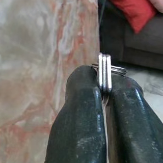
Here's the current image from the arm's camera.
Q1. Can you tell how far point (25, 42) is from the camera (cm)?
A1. Point (25, 42) sits about 36.0 centimetres away.

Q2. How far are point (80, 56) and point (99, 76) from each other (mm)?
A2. roughly 542 millimetres

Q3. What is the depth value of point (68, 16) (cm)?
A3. Looks like 50.3 centimetres.

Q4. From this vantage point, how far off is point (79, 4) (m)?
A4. Its depth is about 0.562 metres.

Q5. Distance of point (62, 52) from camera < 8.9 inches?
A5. No.

